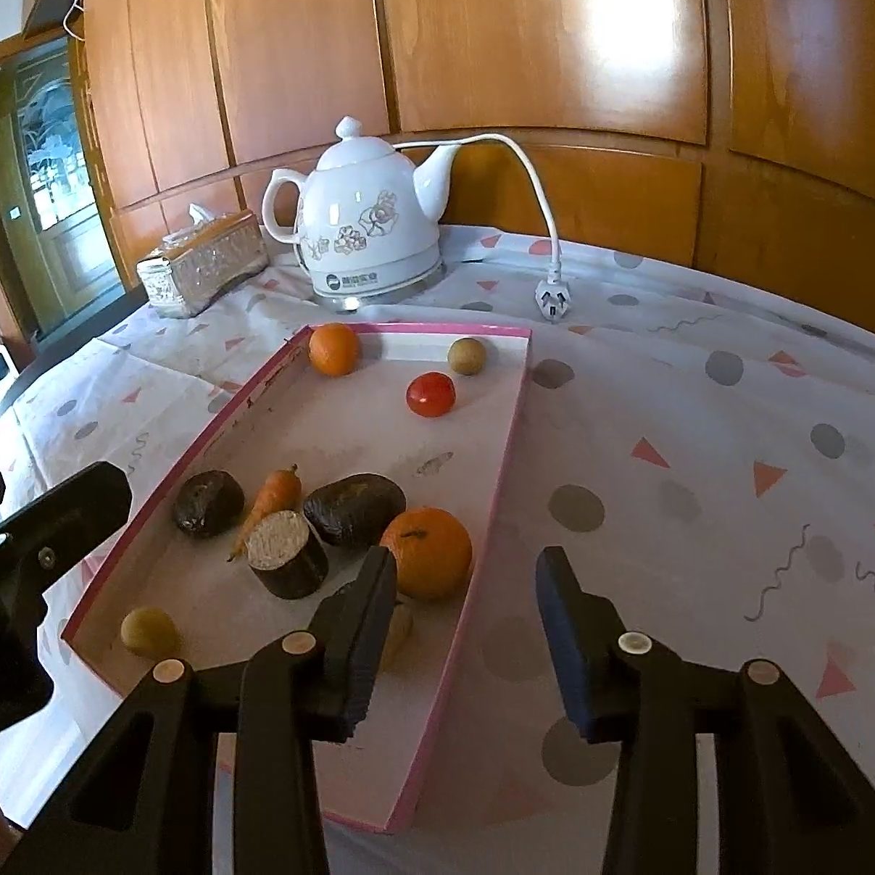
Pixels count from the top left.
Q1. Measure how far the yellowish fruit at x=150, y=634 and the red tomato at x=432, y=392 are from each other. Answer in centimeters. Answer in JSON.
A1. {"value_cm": 21}

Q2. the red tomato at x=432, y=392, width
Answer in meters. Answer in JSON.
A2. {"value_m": 0.03}

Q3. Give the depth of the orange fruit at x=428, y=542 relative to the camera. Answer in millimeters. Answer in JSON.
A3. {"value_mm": 173}

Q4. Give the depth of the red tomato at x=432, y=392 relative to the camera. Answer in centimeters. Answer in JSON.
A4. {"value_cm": 28}

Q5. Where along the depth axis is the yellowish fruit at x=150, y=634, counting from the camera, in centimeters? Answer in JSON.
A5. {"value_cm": 16}

